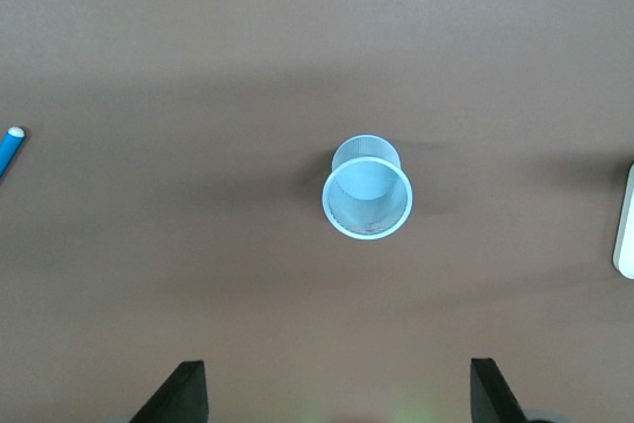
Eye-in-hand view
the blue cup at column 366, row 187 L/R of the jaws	right
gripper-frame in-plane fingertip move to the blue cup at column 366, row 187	1.2 centimeters to the right and 3.4 centimeters up
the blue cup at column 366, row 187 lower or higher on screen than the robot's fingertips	higher
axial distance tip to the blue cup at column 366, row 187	38.3 centimeters
